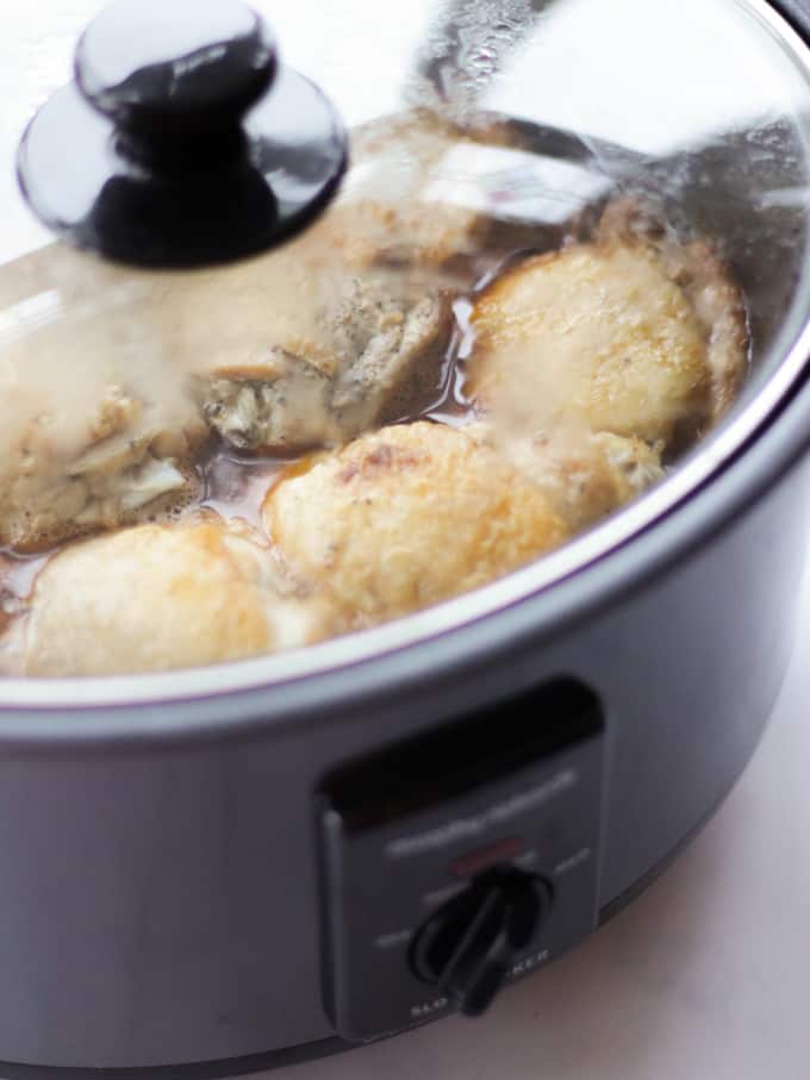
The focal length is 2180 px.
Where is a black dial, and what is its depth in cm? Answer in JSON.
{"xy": [480, 937], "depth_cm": 56.7}
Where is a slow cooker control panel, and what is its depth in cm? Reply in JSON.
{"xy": [460, 861], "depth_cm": 55.1}
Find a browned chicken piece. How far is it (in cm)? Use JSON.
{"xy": [409, 519], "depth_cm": 60.1}
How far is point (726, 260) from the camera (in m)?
0.65
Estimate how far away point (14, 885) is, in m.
0.55
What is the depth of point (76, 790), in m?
0.52
